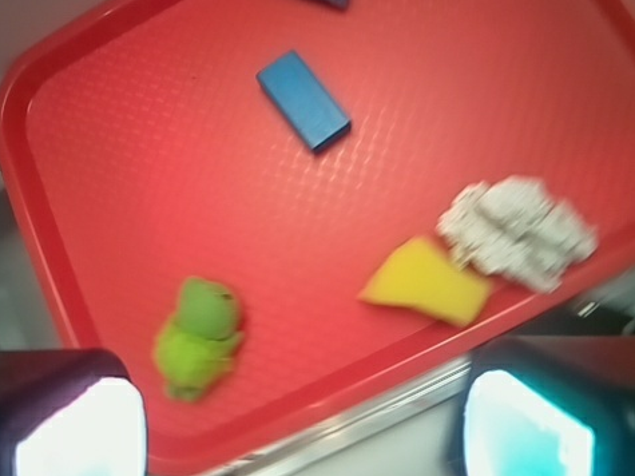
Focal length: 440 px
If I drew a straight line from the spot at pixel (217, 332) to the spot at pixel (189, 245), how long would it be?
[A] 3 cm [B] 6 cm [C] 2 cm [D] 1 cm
B
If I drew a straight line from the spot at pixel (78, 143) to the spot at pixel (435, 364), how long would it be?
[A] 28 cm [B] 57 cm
A
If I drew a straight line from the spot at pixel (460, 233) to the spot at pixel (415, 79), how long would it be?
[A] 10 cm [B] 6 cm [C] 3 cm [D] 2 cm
A
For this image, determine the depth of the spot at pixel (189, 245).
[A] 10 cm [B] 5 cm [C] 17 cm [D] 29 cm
D
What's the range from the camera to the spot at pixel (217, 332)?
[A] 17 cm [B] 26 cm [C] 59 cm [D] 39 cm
B
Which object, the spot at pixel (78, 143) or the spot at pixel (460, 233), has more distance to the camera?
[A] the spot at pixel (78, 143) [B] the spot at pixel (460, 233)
A
